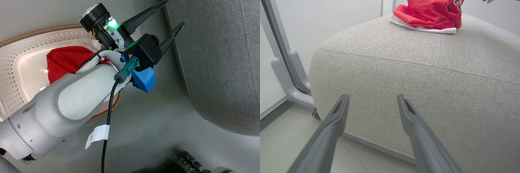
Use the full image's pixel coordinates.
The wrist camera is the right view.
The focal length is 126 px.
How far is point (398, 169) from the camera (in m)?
0.39
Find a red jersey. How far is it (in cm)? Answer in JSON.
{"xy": [428, 15], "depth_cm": 26.1}
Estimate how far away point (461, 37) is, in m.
0.24
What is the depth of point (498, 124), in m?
0.18
